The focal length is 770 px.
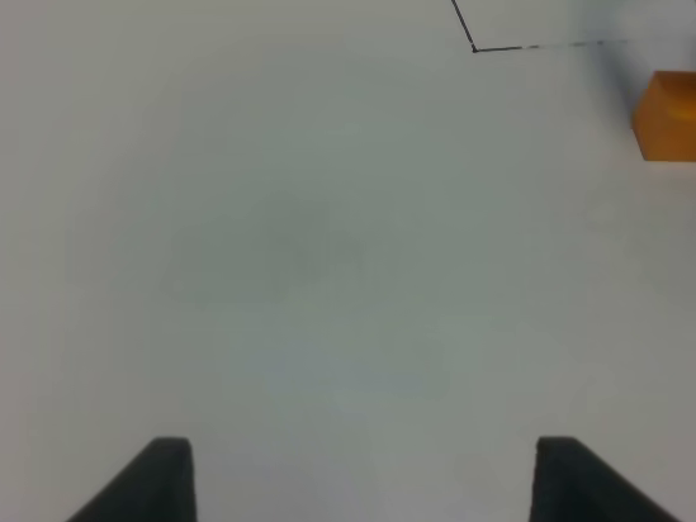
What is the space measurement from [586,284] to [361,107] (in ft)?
0.588

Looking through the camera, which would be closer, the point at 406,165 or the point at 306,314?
the point at 306,314

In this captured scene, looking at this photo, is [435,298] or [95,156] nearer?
[435,298]

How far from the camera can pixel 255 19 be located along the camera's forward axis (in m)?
0.538

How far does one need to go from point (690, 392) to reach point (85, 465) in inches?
11.62

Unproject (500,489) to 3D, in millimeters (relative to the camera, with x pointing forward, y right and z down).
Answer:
(357, 70, 105)

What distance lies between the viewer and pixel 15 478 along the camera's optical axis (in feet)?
1.134

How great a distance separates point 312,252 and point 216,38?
0.189 m

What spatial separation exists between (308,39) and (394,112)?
0.087 m

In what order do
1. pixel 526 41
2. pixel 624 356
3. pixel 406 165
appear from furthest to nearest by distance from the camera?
pixel 526 41 → pixel 406 165 → pixel 624 356

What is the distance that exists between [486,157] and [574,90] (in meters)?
0.090

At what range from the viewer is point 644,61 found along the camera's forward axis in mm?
535

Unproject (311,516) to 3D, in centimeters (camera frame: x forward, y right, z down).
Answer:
(34.5, -1.6, 11.4)

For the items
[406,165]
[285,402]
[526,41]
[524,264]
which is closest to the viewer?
[285,402]

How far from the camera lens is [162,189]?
0.447 m

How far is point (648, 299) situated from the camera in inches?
16.66

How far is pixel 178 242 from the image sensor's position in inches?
16.76

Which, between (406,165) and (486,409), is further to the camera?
(406,165)

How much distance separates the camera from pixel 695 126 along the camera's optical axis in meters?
0.456

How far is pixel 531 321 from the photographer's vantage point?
16.17 inches

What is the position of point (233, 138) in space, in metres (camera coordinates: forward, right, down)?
(0.473, -0.070, -0.075)

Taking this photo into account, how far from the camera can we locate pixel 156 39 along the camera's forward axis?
52.0 centimetres

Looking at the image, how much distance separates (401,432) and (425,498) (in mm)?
33
